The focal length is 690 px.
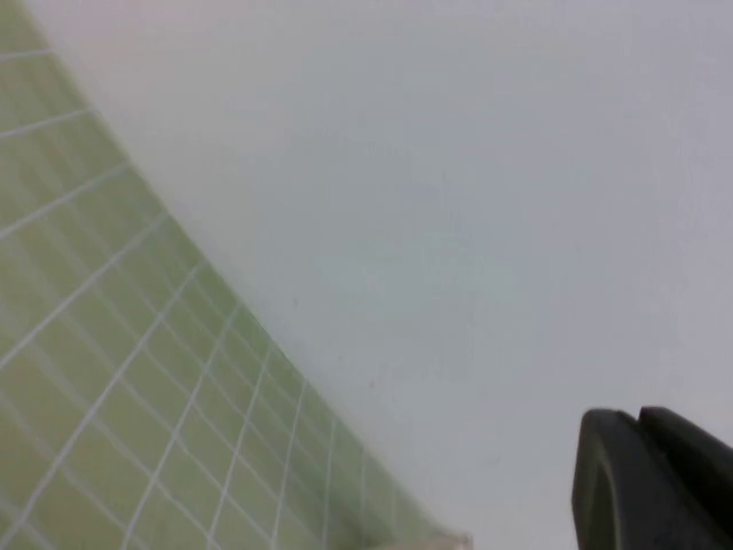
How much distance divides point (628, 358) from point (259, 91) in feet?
1.30

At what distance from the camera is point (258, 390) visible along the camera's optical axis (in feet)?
1.86

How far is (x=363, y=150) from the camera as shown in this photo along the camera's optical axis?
56.0cm

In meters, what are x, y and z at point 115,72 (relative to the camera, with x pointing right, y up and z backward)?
(-0.198, 0.170, -0.559)

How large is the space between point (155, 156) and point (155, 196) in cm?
3.5

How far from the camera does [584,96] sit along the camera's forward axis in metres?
0.52

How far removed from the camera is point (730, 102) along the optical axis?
1.687 feet

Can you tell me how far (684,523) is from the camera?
7.4 cm

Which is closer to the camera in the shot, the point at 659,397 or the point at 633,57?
the point at 633,57

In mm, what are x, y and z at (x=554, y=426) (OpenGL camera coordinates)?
(186, -138, -671)

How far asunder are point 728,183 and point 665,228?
56mm

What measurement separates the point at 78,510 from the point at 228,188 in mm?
322

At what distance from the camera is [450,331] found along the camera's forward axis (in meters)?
0.63

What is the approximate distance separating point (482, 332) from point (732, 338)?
215mm

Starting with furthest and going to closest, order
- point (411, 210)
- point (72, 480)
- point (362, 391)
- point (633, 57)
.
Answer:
point (362, 391) > point (411, 210) > point (633, 57) > point (72, 480)

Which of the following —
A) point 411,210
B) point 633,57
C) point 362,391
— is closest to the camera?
point 633,57

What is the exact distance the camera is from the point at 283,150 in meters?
0.57

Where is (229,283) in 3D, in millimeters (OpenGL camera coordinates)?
(-121, 1, -630)

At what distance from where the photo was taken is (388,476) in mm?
714

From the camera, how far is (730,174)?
540mm

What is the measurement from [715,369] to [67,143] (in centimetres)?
57.3

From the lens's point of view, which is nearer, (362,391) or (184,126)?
(184,126)

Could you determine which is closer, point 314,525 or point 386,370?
point 314,525
